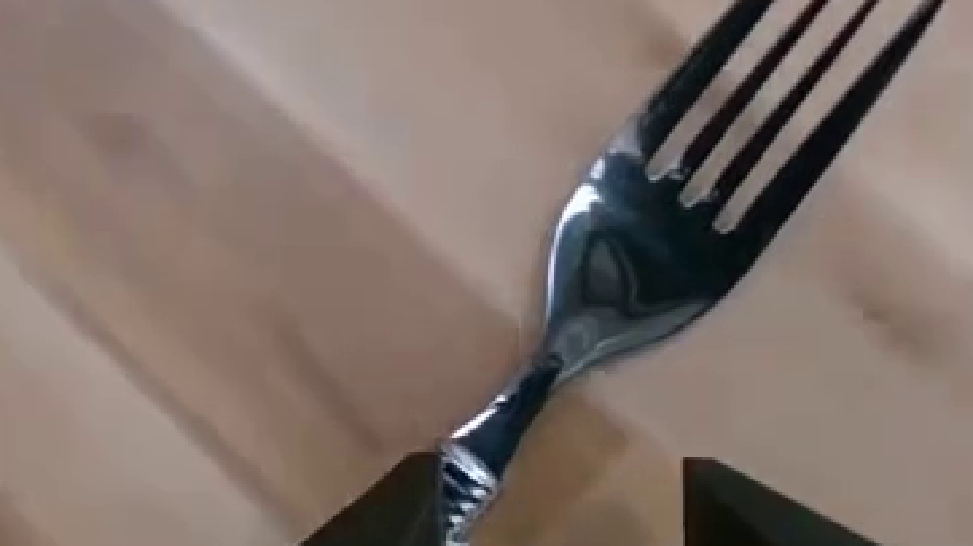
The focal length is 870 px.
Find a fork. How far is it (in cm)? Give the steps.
Location: (646, 262)
Edges: (580, 180), (721, 298)
Size in pixels = sqrt((721 - 580)**2 + (298 - 180)**2) = 184 px
Actual size ~ 2.3 cm
Distance = focal length * actual size / size in pixels = 870 * 2.3 / 184 = 10.9 cm
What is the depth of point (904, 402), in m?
0.11
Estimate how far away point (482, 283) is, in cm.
11.5
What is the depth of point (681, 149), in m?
0.11
